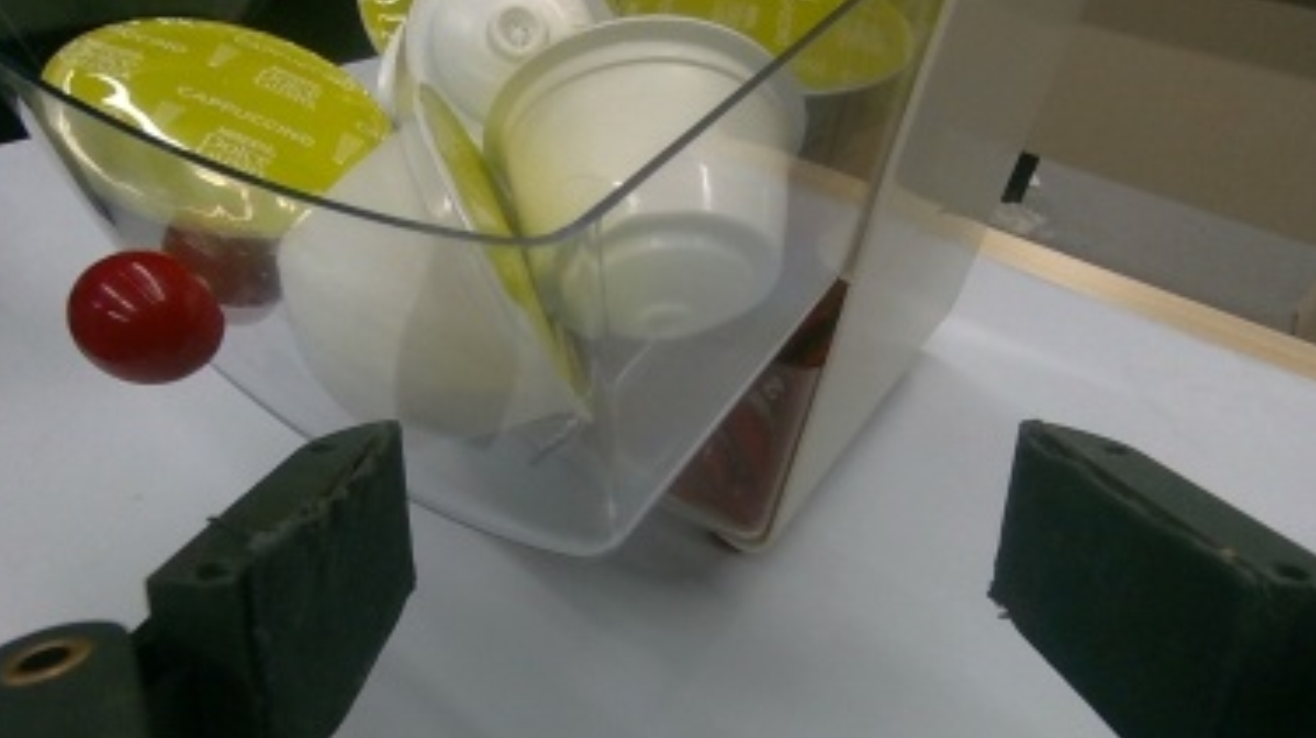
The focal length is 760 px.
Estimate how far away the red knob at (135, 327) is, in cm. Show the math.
True size ≈ 1.7 cm
Edges: (97, 366), (193, 269)
Size in the image = √((193 - 97)² + (366 - 269)²) = 136 px
Depth = focal length · true size / size in the image = 760 · 1.7 / 136 = 9.5 cm
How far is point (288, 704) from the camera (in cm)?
6.6
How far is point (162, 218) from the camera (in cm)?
10.3
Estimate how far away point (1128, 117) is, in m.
1.355
